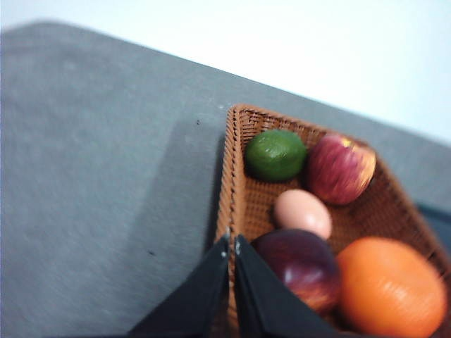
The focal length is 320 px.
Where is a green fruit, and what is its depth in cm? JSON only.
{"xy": [276, 153], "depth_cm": 33.8}
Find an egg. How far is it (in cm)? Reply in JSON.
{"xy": [298, 209], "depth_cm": 28.5}
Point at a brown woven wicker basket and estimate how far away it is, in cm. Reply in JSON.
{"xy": [384, 213], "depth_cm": 33.7}
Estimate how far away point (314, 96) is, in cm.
73.6
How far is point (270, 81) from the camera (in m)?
0.720
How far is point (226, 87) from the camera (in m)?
0.631
